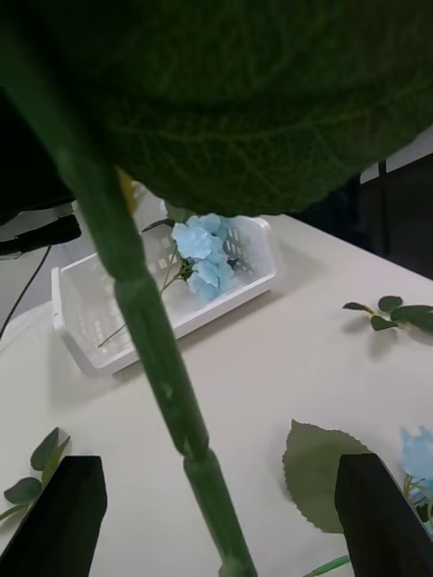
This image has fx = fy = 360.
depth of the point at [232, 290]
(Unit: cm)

65.4 cm

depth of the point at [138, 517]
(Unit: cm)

36.4 cm

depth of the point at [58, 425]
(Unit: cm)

51.2 cm

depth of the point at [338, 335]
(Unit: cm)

49.0 cm

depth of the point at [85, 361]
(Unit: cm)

51.8 cm

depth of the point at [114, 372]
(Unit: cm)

54.2 cm

